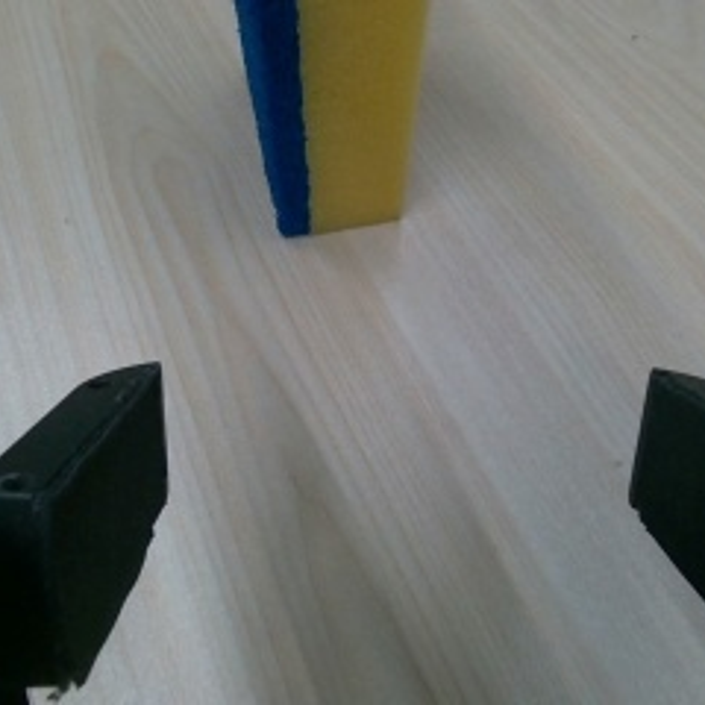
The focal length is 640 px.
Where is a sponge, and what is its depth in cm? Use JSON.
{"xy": [330, 51], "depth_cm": 13.1}
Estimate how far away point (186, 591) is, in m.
0.139
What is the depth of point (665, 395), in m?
0.088
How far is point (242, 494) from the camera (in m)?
0.147
